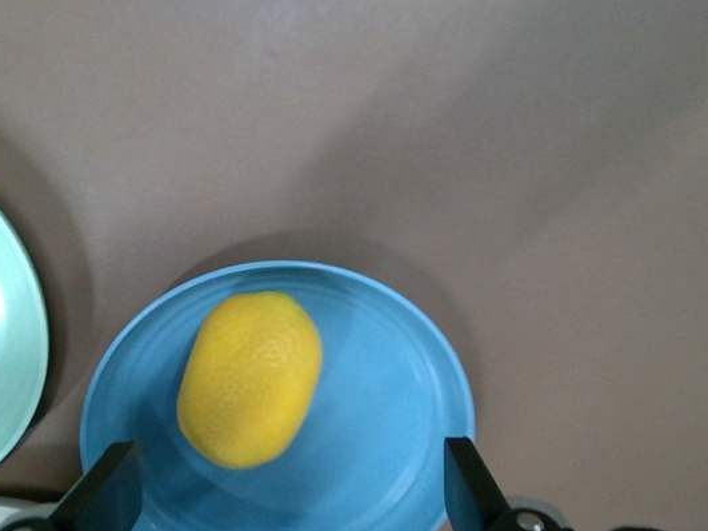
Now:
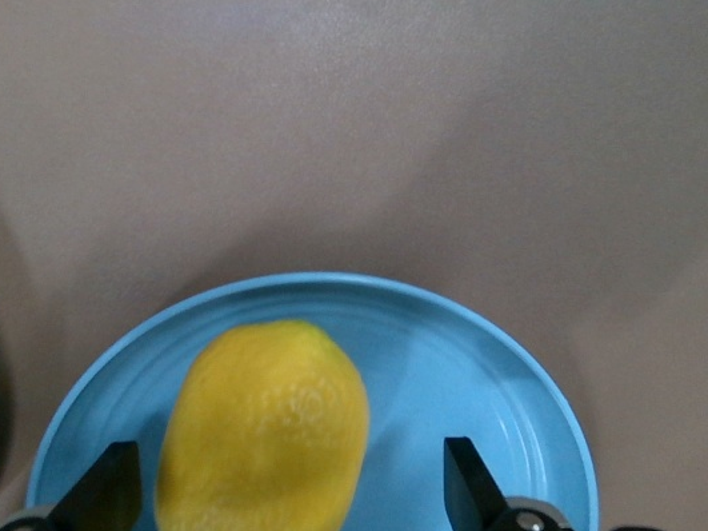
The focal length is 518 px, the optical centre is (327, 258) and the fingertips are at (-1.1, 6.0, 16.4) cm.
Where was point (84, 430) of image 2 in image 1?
[122, 365]
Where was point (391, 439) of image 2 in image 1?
[337, 378]
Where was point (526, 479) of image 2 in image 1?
[429, 411]
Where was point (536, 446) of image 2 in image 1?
[438, 387]
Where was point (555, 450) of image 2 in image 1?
[449, 389]
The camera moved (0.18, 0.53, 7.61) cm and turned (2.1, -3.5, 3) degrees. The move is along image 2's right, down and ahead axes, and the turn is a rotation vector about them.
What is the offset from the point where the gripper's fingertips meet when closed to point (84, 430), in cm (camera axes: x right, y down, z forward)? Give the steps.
Same point in image 1: (122, 365)
Lens distortion: small
Without the rotation = (122, 365) rotated by (-2.1, 3.5, -3) degrees = (162, 392)
Shift in x = 162 - 84 = 78 px
Pixels from centre = 162 - 327 = -165 px
Depth = (focal length × move right - pixels from centre × move ahead) / shift = (518 × 0.18 - (-165) × 7.61) / 78 = (93.24 - (-1255.65)) / 78 = 1348.89 / 78 = 17.3 cm
Right of the camera = (x - centre x) × depth / focal length = (84 - 327) × 17.3 / 518 = -8.1 cm
Down from the camera = (y - centre y) × depth / focal length = (430 - 258) × 17.3 / 518 = 5.7 cm
From the fingertips = (right, down, depth) - fingertips = (-8.1, 5.7, 17.3) - (-1.1, 6.0, 16.4) = (-7.0, -0.3, 0.9) cm
Would the fingertips close on that exact spot? no
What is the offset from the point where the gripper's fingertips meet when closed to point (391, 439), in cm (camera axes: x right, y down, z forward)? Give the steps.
Same point in image 1: (337, 378)
Lens distortion: small
Without the rotation = (337, 378) rotated by (-2.1, 3.5, -3) degrees = (376, 397)
Shift in y = 397 - 439 = -42 px
Pixels from centre = 397 - 258 = 139 px
Depth = (focal length × move down - pixels from centre × move ahead) / shift = (518 × 0.53 - 139 × 7.61) / (-42) = (274.54 - 1057.79) / (-42) = -783.25 / (-42) = 18.6 cm
Right of the camera = (x - centre x) × depth / focal length = (391 - 327) × 18.6 / 518 = 2.3 cm
Down from the camera = (y - centre y) × depth / focal length = (439 - 258) × 18.6 / 518 = 6.5 cm
From the fingertips = (right, down, depth) - fingertips = (2.3, 6.5, 18.6) - (-1.1, 6.0, 16.4) = (3.4, 0.5, 2.2) cm
Would the fingertips close on that exact spot? no
